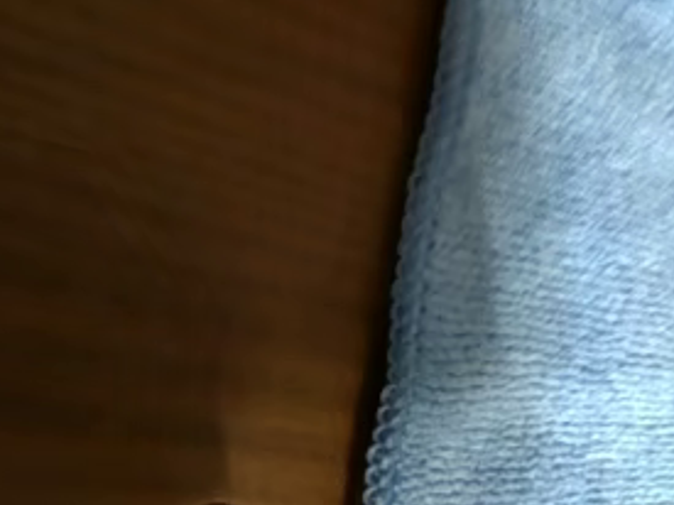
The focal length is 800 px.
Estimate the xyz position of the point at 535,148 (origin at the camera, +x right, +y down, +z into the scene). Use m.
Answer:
(0.031, -0.016, 0.123)

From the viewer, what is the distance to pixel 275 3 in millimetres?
98

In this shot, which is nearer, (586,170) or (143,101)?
(143,101)

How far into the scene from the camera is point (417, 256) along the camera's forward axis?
11.5cm

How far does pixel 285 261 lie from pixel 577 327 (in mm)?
58

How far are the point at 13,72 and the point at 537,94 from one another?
7.4 cm

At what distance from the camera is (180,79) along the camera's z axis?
3.70 inches

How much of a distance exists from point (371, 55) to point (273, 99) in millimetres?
16

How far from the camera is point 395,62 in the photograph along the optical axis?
10.8 centimetres

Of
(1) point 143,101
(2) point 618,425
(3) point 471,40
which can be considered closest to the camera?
(1) point 143,101

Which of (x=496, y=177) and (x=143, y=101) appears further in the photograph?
(x=496, y=177)

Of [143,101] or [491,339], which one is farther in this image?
[491,339]

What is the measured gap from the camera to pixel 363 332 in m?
0.115

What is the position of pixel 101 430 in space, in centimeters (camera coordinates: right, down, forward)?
(-2.8, 2.1, 9.8)

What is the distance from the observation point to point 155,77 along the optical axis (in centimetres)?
9.3

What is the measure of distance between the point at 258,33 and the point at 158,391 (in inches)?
1.79

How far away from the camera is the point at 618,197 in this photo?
13.5 centimetres

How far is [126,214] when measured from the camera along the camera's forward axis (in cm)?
9.4

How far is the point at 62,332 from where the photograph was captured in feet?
0.305

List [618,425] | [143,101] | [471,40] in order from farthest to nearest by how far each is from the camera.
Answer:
[618,425] → [471,40] → [143,101]

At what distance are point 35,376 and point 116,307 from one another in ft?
0.038

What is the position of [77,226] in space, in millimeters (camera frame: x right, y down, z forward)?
(-29, -3, 92)
